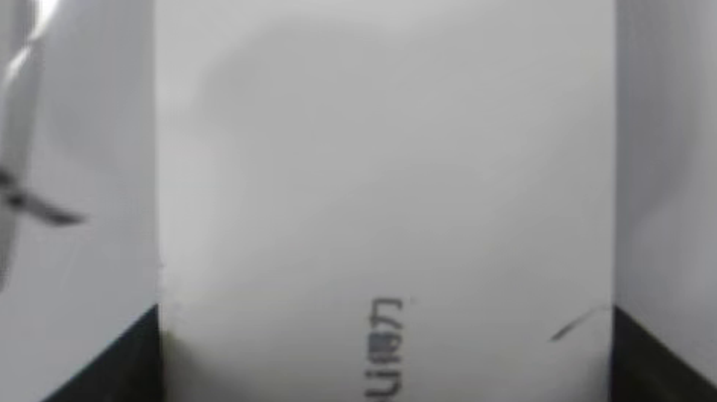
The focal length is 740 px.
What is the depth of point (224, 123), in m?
0.10
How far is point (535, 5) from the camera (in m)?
0.10
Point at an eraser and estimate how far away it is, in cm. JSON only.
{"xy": [386, 158], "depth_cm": 10.2}
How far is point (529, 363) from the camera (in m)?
0.10
